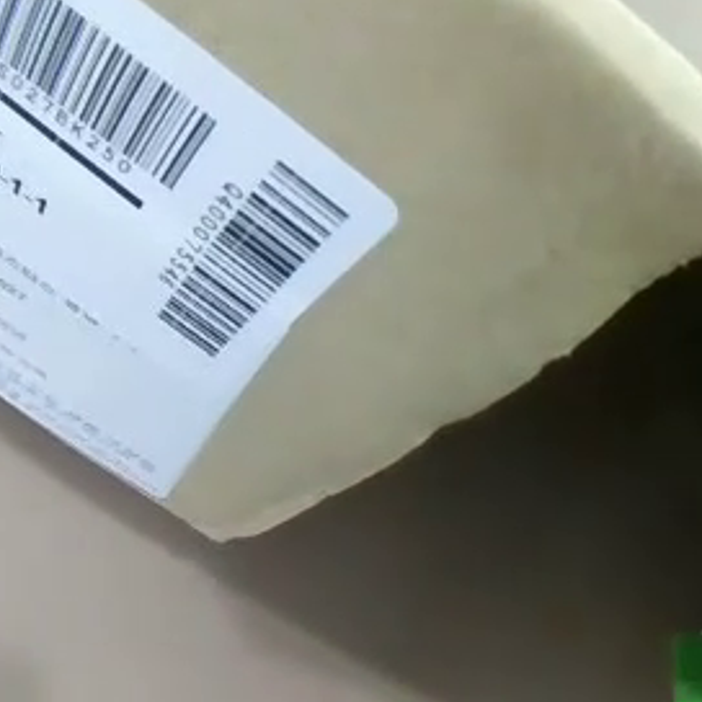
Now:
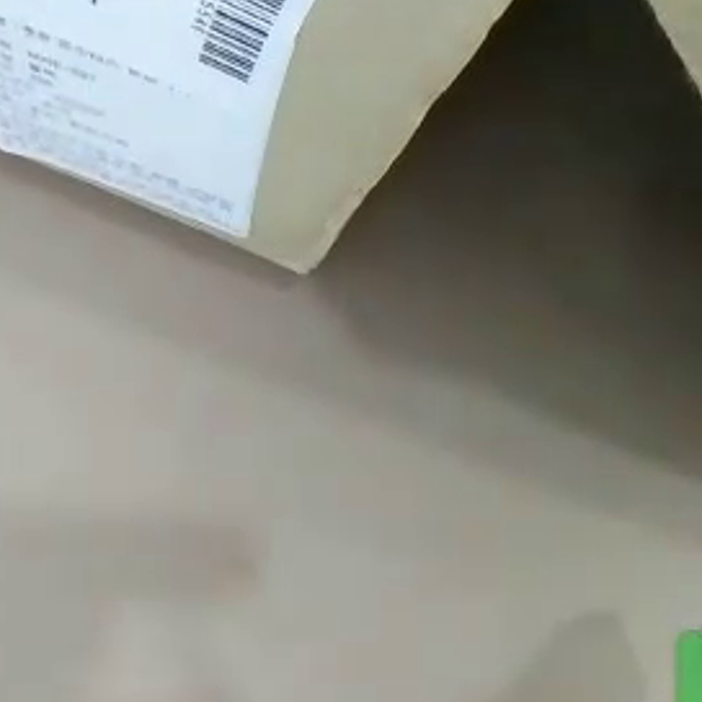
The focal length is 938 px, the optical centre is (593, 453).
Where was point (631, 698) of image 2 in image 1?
out of view
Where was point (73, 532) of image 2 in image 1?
out of view
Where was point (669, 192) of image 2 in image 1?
out of view
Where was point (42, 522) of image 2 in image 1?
out of view
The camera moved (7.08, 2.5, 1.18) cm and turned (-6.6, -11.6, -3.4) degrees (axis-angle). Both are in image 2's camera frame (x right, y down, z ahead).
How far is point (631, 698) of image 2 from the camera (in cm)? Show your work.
In image 1: out of view, so can't triangulate
Estimated depth ~ 19.5 cm
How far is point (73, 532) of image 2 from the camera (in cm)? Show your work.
In image 1: out of view, so can't triangulate
Estimated depth ~ 14.6 cm
